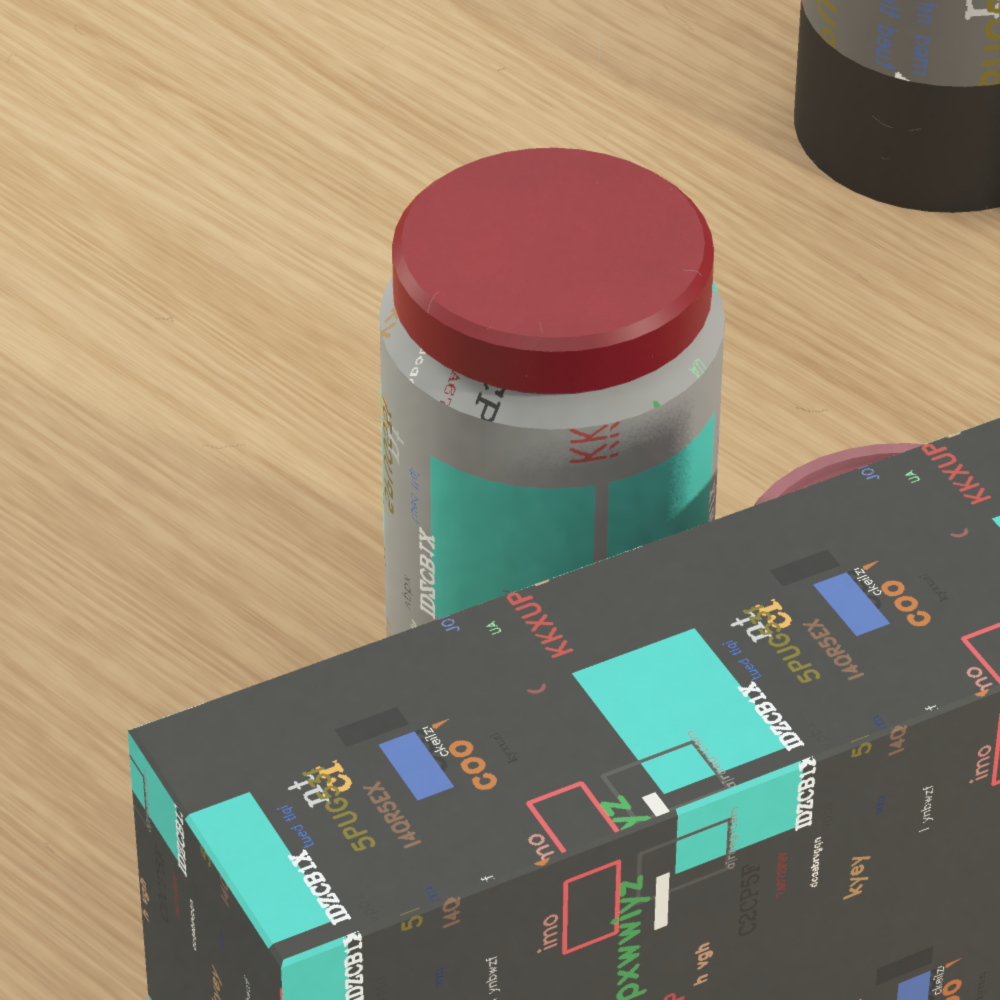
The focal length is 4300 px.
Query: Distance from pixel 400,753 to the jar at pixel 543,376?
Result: Roughly 5.9 in.
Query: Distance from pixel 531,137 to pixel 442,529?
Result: Roughly 9.8 in.
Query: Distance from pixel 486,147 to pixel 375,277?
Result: Roughly 2.4 in.
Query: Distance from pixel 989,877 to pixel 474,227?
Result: Roughly 7.4 in.
